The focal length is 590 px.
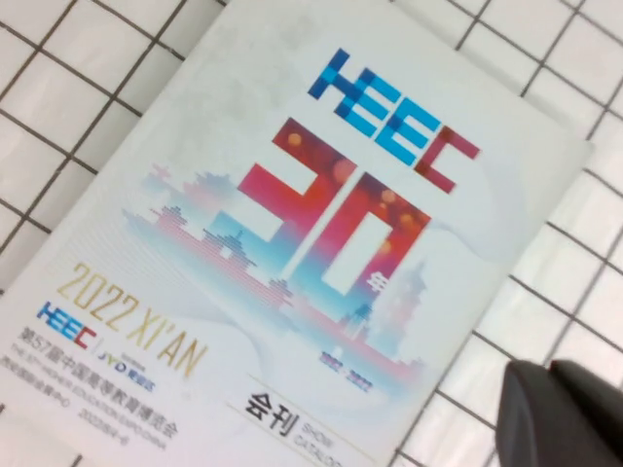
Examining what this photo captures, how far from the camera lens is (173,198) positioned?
0.322 m

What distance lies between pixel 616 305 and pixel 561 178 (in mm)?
84

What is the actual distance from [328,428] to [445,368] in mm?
76

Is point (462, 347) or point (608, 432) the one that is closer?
point (608, 432)

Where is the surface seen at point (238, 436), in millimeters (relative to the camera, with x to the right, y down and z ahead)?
(-37, 100, 312)

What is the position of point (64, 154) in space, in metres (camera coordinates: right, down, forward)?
(-0.137, -0.052, 0.333)

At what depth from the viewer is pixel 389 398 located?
1.058ft

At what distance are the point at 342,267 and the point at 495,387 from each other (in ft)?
0.378

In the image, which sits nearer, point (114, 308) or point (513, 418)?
point (513, 418)

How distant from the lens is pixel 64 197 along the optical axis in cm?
33.0

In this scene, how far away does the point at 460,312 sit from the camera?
33.7 cm

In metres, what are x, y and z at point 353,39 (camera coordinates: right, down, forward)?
(0.026, -0.120, 0.343)

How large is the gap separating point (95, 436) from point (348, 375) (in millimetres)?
134

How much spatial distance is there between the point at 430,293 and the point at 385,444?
0.086m

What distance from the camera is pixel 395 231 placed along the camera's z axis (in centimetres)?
33.4

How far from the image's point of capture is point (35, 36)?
1.110 feet

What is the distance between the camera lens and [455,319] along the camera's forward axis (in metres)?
0.335

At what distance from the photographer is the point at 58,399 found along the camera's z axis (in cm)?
30.4

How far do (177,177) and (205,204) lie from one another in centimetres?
2.1

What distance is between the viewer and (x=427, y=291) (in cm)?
33.3

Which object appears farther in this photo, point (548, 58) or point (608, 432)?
point (548, 58)
